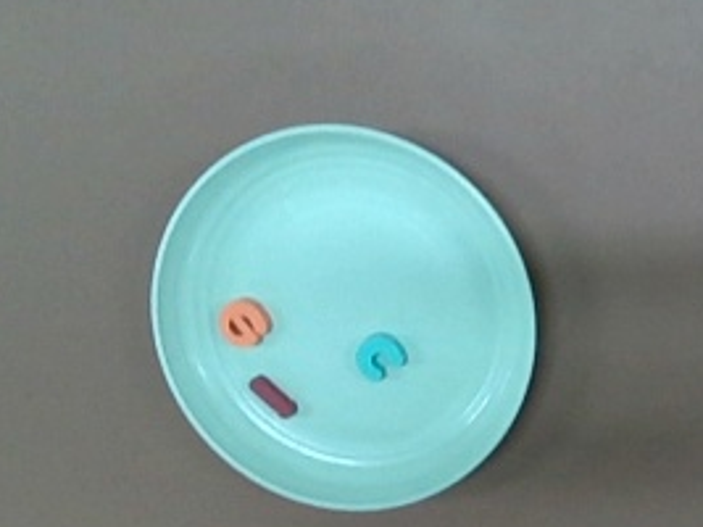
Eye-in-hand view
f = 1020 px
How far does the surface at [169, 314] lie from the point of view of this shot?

54.8 centimeters

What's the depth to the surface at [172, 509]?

59.3 centimeters

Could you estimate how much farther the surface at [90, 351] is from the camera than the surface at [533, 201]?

8.4 centimeters

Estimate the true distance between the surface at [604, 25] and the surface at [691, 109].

5.7 centimeters

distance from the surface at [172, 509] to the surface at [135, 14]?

26.7 centimeters

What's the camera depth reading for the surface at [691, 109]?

47.5 centimeters

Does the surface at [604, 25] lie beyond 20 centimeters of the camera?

yes

